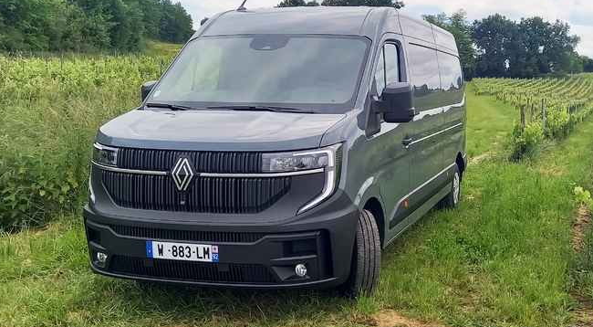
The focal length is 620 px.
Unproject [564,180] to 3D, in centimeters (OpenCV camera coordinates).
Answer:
(432, 27, 993)

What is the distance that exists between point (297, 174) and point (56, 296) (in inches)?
84.4

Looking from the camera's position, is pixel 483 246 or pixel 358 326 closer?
pixel 358 326

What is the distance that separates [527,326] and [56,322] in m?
3.16

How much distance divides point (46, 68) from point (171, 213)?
1833cm

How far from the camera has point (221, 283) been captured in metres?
3.90

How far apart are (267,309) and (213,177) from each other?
1168mm

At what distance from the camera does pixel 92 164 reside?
14.1 feet

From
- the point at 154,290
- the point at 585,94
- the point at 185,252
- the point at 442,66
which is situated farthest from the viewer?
the point at 585,94

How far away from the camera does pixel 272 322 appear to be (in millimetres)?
4177

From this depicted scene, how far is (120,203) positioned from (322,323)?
156cm

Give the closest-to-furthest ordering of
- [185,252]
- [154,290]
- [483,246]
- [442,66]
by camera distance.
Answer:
[185,252], [154,290], [483,246], [442,66]

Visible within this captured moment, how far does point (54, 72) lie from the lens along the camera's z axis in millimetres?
18637

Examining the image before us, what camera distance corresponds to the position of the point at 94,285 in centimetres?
479

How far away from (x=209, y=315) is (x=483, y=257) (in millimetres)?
2751

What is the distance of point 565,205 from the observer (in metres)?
7.92

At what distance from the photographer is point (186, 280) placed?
13.0 ft

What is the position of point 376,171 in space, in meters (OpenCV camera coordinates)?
(0.59, 0.06, 4.52)

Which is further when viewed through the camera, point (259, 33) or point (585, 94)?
point (585, 94)

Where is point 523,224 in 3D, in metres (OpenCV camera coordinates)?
(2.47, 0.66, 6.72)

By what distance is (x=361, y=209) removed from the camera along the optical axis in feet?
13.7

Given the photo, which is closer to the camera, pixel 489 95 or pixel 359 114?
pixel 359 114

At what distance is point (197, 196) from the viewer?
150 inches
